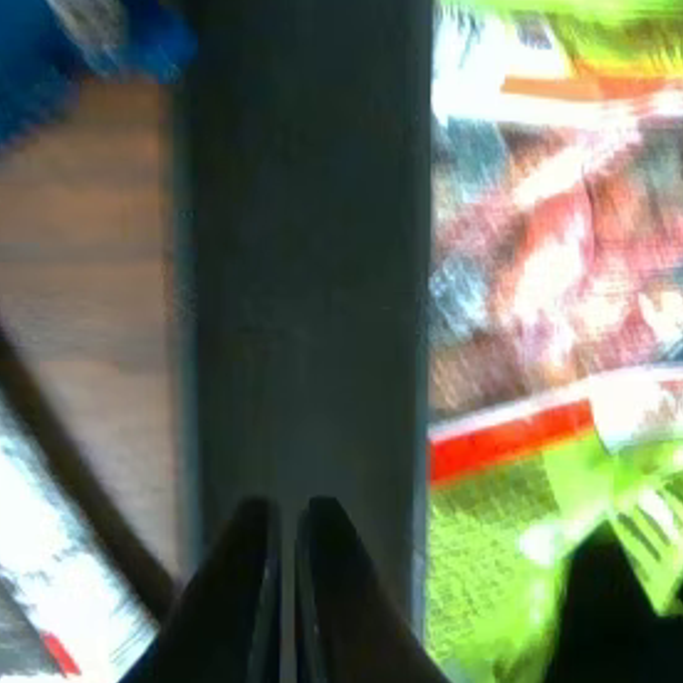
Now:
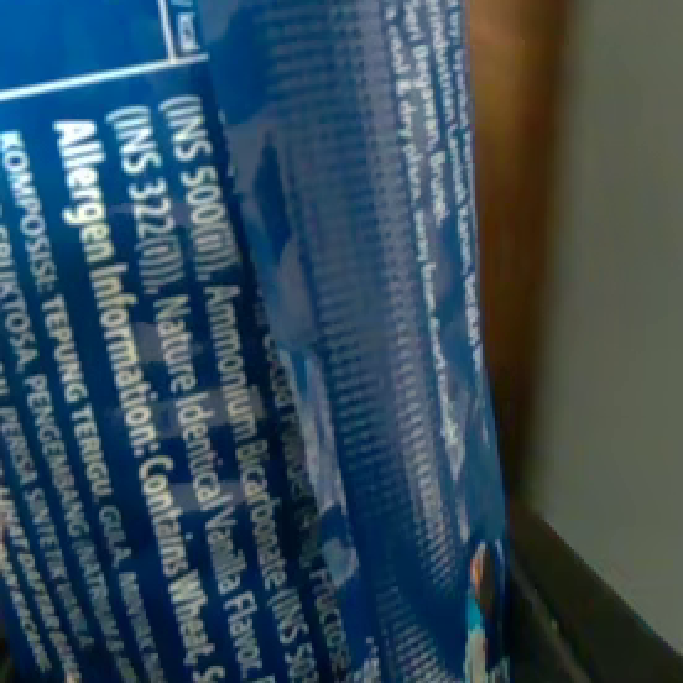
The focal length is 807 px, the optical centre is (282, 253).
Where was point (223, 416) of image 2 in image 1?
moved
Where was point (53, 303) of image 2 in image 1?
moved
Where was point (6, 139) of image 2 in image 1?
moved
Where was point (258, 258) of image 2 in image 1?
moved
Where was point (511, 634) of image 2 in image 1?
on the gripper
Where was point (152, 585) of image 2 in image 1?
moved
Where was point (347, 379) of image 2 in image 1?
moved
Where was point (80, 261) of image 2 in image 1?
moved
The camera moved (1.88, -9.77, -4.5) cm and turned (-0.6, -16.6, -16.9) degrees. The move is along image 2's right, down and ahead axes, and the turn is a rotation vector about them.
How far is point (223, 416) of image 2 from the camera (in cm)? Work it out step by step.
Match in image 1: it moved, so can't triangulate
Depth ≈ 6.0 cm
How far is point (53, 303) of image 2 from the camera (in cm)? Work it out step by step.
Match in image 1: it moved, so can't triangulate
Depth ≈ 5.7 cm
